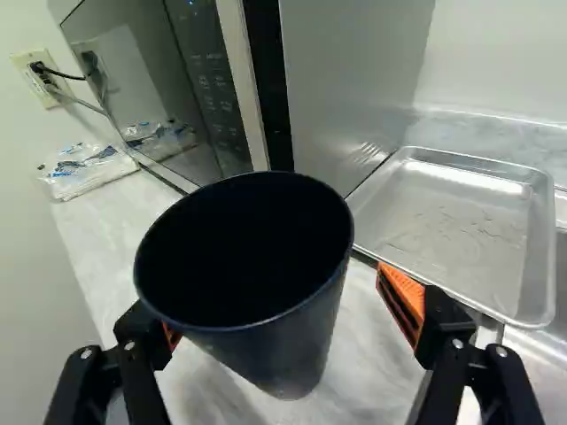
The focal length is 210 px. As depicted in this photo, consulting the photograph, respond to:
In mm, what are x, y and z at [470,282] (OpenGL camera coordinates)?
(196, -68, -225)

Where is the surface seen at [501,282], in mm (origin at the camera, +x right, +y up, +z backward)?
(229, -66, -221)

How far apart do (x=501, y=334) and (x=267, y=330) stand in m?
0.262

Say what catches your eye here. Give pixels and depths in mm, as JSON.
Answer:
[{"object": "microwave", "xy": [351, 81], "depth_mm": 211}, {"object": "metal tray", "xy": [443, 218], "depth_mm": 303}, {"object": "dark cup", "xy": [306, 340], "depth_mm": 81}]

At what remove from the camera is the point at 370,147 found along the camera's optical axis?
1.043 ft

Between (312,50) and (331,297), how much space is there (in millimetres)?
176

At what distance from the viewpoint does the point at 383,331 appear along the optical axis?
20.1 centimetres

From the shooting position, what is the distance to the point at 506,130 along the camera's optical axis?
1.138 feet

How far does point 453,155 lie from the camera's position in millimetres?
395

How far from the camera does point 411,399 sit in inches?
6.36

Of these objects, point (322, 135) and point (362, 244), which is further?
point (362, 244)

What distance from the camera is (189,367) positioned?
0.196 metres

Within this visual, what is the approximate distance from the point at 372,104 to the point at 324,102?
4.41 inches

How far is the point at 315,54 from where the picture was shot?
16.1cm

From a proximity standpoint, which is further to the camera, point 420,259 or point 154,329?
point 420,259

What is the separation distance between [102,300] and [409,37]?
0.521m

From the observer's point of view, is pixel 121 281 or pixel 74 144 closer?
pixel 121 281

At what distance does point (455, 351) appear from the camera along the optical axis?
0.319 feet
